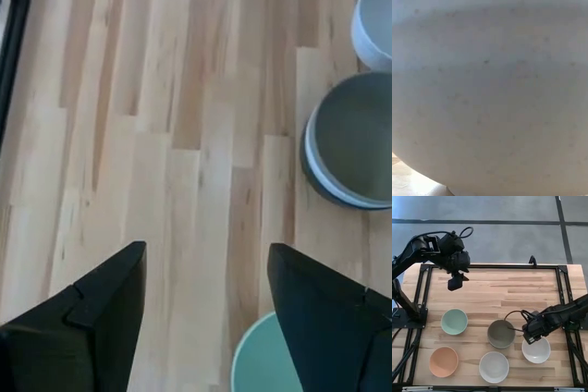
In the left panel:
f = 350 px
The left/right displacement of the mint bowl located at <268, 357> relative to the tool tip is 8.6 cm right.
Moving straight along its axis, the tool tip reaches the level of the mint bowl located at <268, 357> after 21.3 cm.
